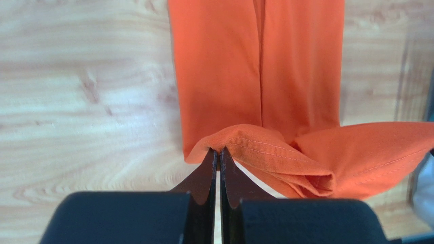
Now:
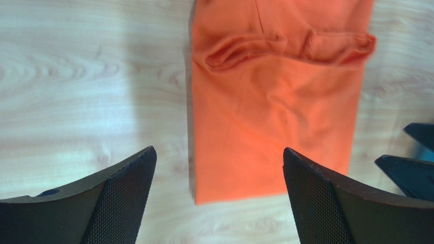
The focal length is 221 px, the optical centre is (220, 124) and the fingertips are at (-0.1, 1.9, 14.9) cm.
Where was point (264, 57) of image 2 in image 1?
out of view
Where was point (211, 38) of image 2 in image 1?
out of view
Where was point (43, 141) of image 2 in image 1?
[35, 65]
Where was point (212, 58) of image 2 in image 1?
out of view
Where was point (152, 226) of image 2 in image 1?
[140, 161]
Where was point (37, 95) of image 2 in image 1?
[28, 19]
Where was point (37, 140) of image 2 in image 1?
[29, 64]
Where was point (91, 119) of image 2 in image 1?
[76, 44]
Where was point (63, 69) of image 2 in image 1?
out of view
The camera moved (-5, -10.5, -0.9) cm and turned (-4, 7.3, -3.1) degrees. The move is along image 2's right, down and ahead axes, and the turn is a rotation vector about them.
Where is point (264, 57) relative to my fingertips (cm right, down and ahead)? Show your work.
Match in image 1: out of view, so can't triangulate
Depth by eye ≈ 24.2 cm
Right of the camera = (x − centre x) × depth ÷ focal length = (264 − 220) × 24.2 ÷ 221 = 4.8 cm
Down from the camera = (y − centre y) × depth ÷ focal length = (57 − 124) × 24.2 ÷ 221 = -7.3 cm
From the fingertips = (right, down, depth) − fingertips = (4.8, -7.3, 24.2) − (-0.1, 1.9, 14.9) = (4.9, -9.2, 9.3) cm
Is that point where the fingertips would close? no
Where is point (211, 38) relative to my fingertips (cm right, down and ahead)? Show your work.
Match in image 1: out of view, so can't triangulate
Depth by eye ≈ 22.2 cm
Right of the camera = (x − centre x) × depth ÷ focal length = (211 − 220) × 22.2 ÷ 221 = -0.9 cm
Down from the camera = (y − centre y) × depth ÷ focal length = (38 − 124) × 22.2 ÷ 221 = -8.6 cm
From the fingertips = (right, down, depth) − fingertips = (-0.9, -8.6, 22.2) − (-0.1, 1.9, 14.9) = (-0.8, -10.5, 7.3) cm
Is that point where the fingertips would close? no
